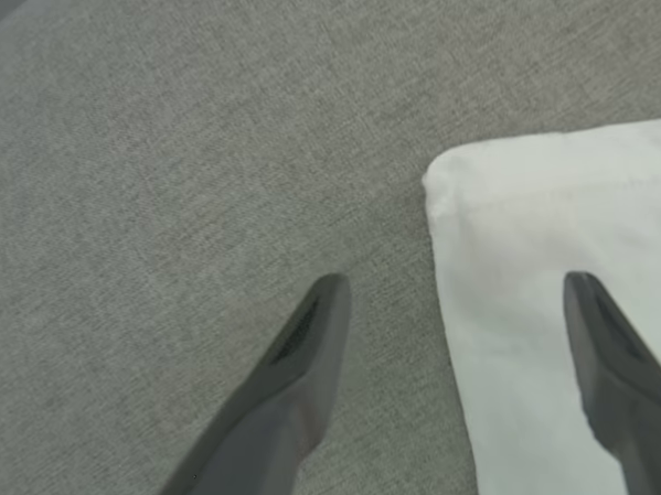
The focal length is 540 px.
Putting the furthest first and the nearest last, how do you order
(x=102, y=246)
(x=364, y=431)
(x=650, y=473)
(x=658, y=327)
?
1. (x=102, y=246)
2. (x=364, y=431)
3. (x=658, y=327)
4. (x=650, y=473)

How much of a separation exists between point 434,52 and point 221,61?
0.07m

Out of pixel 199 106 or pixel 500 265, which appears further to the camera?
pixel 199 106

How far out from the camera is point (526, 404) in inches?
5.63

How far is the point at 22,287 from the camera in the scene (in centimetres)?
18.6

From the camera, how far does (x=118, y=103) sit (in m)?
0.18

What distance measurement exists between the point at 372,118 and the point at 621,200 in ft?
0.24

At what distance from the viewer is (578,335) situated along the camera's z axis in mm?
88

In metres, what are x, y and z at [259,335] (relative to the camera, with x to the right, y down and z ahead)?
(-0.020, 0.026, 0.163)

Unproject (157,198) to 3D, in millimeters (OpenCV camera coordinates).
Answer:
(-51, -15, 174)

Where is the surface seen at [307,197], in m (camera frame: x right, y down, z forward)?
(-0.006, -0.015, 0.161)

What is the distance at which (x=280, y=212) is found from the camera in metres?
0.16

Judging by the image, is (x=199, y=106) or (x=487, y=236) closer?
(x=487, y=236)

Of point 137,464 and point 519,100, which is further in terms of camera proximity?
point 137,464

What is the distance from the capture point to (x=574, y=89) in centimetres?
14.1

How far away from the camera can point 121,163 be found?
17.9cm

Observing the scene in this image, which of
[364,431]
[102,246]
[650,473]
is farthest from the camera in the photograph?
[102,246]

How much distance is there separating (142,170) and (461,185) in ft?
0.32

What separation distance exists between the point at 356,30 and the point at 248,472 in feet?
0.42

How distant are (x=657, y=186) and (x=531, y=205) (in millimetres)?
34

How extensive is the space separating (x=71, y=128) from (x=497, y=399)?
0.15 meters

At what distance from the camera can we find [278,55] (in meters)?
0.17

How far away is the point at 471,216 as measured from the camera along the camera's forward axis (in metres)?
0.15
